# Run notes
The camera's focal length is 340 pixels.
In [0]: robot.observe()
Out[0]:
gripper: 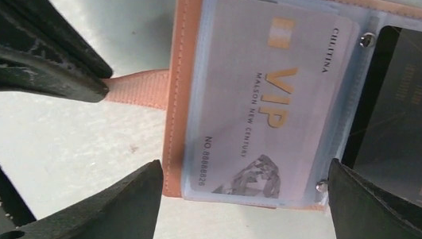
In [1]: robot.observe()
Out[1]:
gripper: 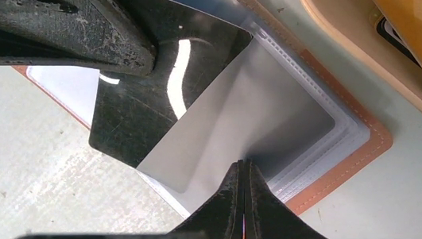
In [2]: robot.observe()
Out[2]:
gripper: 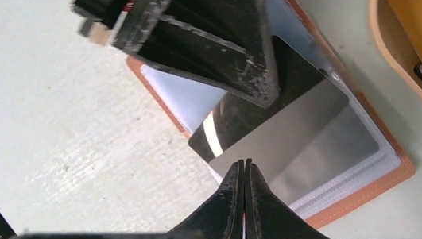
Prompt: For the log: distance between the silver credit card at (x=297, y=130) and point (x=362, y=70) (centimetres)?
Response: About 5.0 centimeters

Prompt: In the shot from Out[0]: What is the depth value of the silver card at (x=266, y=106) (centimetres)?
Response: About 13.9 centimeters

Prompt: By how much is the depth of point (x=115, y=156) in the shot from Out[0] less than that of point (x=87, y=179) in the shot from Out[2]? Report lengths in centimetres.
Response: 7.2 centimeters

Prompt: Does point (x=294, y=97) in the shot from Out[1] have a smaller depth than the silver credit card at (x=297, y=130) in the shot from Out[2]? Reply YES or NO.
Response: YES

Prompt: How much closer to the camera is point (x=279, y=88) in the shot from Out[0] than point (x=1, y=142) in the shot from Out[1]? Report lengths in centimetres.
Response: 8.3 centimeters

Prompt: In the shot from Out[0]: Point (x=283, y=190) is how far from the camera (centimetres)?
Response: About 15.6 centimeters

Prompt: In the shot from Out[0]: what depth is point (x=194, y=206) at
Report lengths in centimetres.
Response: About 19.1 centimeters

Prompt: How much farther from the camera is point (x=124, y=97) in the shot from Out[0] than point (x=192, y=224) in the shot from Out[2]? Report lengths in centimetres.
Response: 6.1 centimeters

